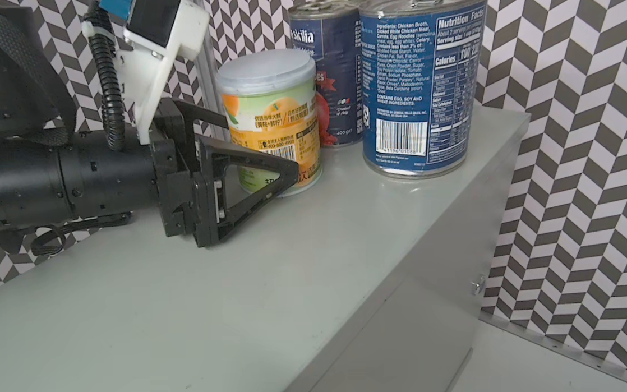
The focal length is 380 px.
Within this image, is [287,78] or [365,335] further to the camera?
[287,78]

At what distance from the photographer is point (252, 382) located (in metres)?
0.171

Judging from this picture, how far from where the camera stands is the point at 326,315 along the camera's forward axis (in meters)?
0.201

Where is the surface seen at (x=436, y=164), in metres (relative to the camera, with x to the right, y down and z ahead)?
(0.092, -0.021, 0.296)

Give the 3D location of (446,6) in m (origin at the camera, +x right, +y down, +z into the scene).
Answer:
(0.079, -0.106, 0.245)

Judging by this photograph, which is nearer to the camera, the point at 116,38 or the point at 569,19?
the point at 116,38

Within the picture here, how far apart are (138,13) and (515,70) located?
42.6 centimetres

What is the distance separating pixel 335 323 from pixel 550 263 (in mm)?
480

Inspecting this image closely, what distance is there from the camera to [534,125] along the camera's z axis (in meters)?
0.494

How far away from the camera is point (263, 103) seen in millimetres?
269

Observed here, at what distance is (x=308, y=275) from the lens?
228mm

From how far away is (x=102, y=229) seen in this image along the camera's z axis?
0.287 metres

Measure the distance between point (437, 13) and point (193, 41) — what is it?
0.498ft

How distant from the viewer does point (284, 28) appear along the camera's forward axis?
64.9cm

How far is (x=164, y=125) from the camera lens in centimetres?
27.7

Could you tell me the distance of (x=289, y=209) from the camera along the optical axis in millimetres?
288

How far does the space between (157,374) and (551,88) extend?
1.631 feet

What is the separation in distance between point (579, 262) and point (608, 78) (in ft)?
0.747

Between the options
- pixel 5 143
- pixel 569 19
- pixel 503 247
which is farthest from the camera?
pixel 503 247

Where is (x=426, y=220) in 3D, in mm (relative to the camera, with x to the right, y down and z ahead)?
(76, 17, 263)

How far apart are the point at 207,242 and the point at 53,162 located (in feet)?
0.357

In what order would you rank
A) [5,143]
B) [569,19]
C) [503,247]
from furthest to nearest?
1. [503,247]
2. [569,19]
3. [5,143]

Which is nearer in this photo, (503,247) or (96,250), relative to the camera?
(96,250)
